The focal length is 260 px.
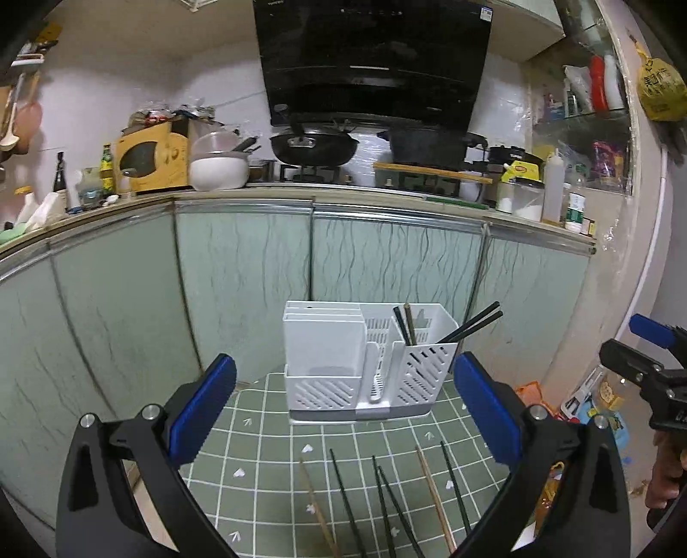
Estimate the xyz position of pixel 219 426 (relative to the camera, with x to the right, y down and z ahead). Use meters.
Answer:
(-0.198, 0.227, 0.344)

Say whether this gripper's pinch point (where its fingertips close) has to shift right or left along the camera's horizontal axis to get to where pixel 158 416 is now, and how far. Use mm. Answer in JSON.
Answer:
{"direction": "left", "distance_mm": 58}

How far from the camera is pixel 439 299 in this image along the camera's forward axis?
27.24 inches

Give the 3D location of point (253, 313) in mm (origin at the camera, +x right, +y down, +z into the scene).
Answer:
(-277, 91, 781)

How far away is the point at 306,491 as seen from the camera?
267 mm

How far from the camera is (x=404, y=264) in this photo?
0.671m

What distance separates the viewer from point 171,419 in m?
0.062

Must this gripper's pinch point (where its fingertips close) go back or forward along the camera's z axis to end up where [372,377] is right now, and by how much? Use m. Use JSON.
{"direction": "forward", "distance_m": 0.224}

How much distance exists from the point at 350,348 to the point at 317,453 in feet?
0.559

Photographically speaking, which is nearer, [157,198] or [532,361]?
[157,198]

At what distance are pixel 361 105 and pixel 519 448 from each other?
120.5 centimetres

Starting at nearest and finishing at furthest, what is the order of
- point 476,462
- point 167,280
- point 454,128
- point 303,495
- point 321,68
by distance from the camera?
point 303,495 < point 476,462 < point 167,280 < point 321,68 < point 454,128

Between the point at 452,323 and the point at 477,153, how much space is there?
3.448 ft

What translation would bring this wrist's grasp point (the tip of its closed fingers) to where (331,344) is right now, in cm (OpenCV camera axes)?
(-1.5, 4.5, 21.2)

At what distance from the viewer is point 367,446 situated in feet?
1.138

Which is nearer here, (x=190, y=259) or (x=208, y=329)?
(x=190, y=259)

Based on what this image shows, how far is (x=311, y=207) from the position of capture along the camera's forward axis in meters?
0.644

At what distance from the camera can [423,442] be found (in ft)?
1.155

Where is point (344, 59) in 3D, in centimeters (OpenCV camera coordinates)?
(0.6, -87.6, 75.4)

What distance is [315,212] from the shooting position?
64.7 centimetres

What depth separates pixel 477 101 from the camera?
3.001ft

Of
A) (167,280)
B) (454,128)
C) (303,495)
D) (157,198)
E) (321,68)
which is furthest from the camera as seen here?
(454,128)

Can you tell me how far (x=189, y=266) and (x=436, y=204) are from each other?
75.0 cm

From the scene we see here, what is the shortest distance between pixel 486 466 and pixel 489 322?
23.9cm

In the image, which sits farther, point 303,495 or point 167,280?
point 167,280

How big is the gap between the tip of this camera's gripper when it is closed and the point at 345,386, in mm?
245

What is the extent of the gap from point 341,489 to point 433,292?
54.2 cm
